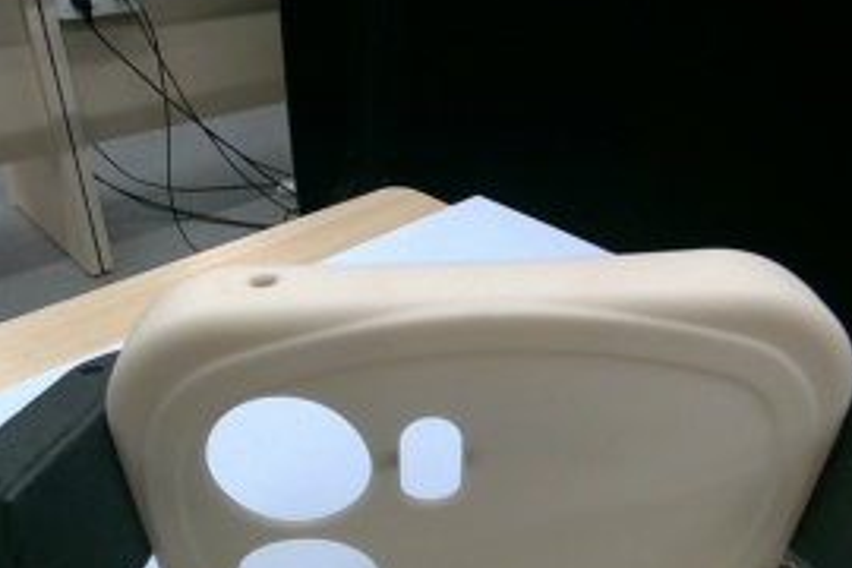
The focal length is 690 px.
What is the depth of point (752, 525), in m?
0.084
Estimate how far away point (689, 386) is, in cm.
7.6
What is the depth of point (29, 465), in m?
0.066
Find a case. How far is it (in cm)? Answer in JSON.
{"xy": [484, 424], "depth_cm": 7.8}
